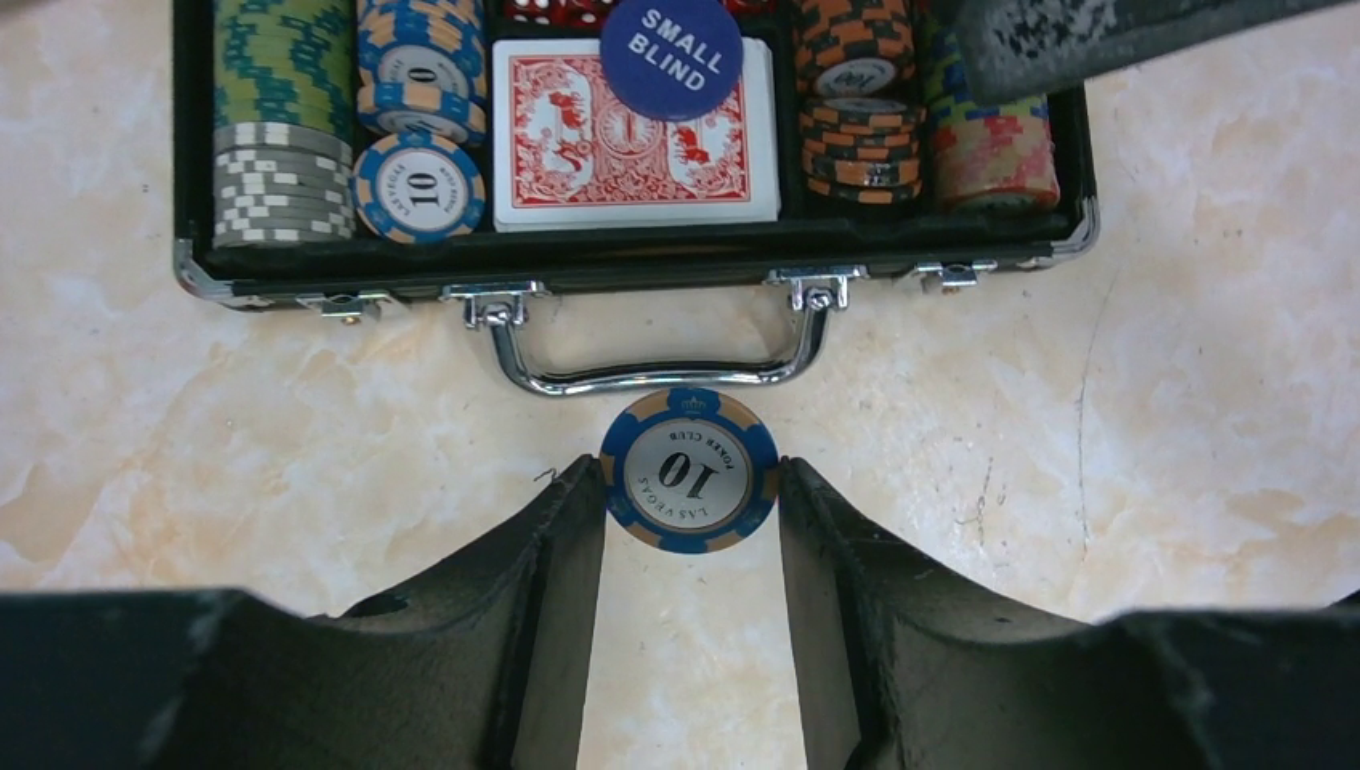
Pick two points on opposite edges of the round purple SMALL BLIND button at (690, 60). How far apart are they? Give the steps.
Real size ≈ 4.6 cm
Opposite edges: (602, 60), (741, 60)
Size in the image = 741 − 602 = 139 px
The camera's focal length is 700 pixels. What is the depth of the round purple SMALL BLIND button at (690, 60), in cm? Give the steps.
Depth = focal length × real size ÷ size in the image = 700 × 4.6 ÷ 139 = 23.2 cm
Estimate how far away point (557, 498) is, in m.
0.12
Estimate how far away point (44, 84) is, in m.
0.25
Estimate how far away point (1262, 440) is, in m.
0.26
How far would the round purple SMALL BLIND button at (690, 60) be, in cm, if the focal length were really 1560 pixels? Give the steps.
Depth = focal length × real size ÷ size in the image = 1560 × 4.6 ÷ 139 = 51.6 cm
